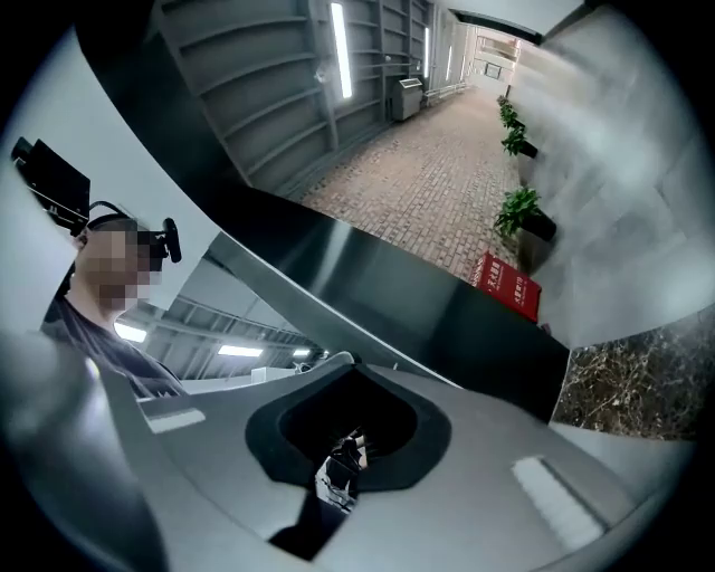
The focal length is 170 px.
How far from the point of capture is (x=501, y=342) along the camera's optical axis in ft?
1.897

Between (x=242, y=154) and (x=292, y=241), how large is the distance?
4.571ft

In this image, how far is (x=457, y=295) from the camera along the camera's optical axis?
68.4 centimetres

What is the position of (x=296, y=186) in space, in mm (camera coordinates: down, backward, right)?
(-1232, -1906, -738)

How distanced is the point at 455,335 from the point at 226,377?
4506mm

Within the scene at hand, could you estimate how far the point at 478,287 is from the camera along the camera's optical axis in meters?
1.046

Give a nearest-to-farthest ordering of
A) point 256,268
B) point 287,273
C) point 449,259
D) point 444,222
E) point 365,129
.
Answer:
point 287,273 → point 256,268 → point 449,259 → point 444,222 → point 365,129

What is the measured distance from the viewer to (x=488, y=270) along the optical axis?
1.081 metres

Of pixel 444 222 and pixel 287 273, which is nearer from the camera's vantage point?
pixel 287 273

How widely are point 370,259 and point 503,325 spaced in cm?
69.6

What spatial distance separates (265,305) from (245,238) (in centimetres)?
210.7

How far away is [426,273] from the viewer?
2.432ft

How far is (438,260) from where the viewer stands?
1383 mm

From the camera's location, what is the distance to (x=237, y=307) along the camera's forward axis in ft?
7.293

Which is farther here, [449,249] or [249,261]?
[449,249]

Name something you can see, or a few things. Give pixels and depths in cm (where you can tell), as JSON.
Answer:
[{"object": "red box", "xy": [508, 287], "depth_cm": 101.2}, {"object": "plant", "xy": [523, 218]}]

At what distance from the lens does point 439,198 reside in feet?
5.515

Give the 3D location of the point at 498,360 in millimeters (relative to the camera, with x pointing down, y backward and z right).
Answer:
(331, -553, 615)
